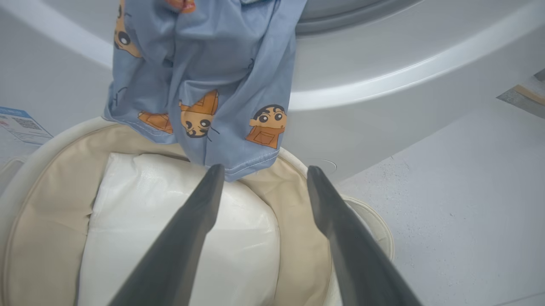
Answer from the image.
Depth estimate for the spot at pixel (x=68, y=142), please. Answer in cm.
21.7 cm
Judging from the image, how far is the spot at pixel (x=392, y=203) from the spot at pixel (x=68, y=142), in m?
0.665 m
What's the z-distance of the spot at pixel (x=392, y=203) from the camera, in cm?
56.1 cm
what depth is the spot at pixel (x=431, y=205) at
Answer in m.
0.601 m
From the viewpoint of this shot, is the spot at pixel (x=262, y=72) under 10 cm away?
no
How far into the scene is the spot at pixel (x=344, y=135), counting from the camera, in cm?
31.0 cm
